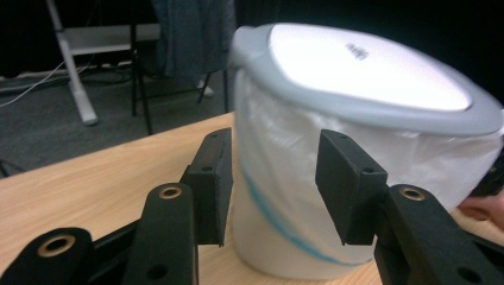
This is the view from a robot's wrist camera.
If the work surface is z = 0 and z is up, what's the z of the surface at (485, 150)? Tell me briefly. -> Its height is 22.6 cm.
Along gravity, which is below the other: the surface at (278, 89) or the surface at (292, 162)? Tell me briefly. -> It's the surface at (292, 162).
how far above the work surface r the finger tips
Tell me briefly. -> The drop is 24.6 cm.
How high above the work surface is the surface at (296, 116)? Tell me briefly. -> Its height is 23.6 cm.
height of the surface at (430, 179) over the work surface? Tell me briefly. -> Its height is 20.4 cm.
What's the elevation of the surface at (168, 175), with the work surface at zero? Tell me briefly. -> Its height is 0.0 cm.
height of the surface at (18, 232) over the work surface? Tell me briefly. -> Its height is 0.0 cm.
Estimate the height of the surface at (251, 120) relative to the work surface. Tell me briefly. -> Its height is 22.0 cm.
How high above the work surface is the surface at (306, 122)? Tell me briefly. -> Its height is 23.4 cm.
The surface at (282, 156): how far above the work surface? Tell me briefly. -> Its height is 20.7 cm.
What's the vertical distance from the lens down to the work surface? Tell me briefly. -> It's 32.2 cm up.
